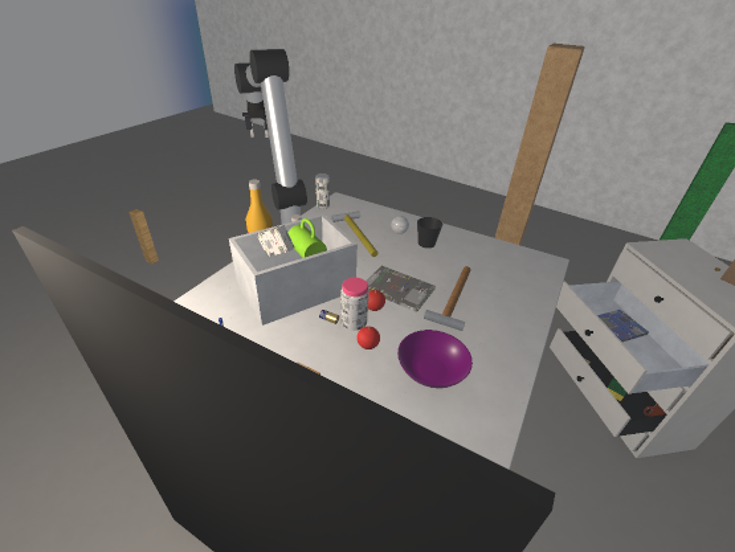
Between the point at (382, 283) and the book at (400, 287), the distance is 6 cm.
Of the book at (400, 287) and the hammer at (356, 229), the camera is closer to the book.
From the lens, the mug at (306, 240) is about 110 cm away.
